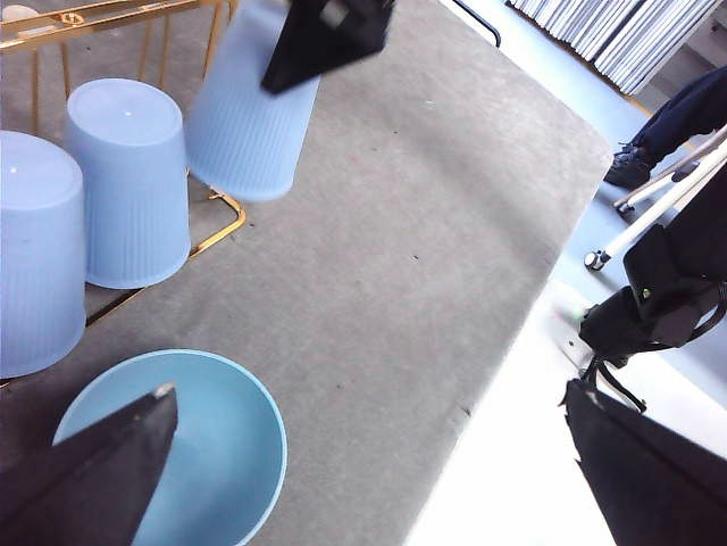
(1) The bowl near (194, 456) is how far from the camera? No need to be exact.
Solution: I'd estimate 32 cm.
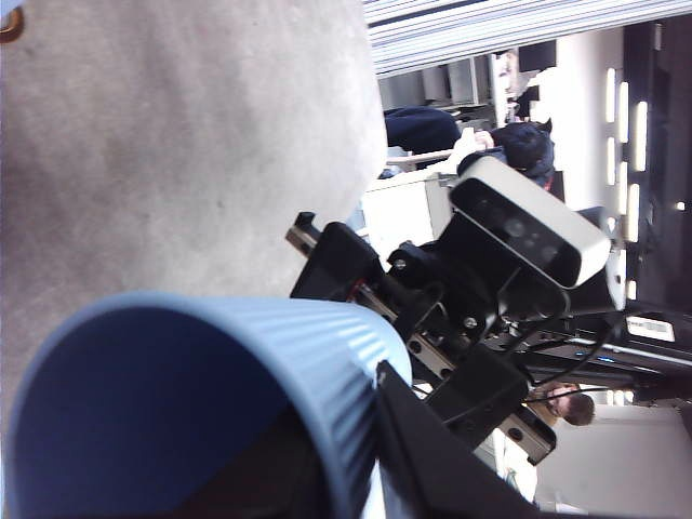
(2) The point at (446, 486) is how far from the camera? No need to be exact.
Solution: I'd estimate 7 cm.
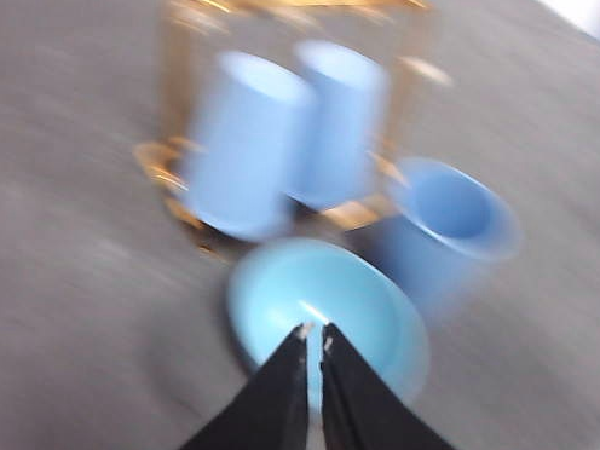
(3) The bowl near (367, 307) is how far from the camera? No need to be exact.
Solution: I'd estimate 40 cm.
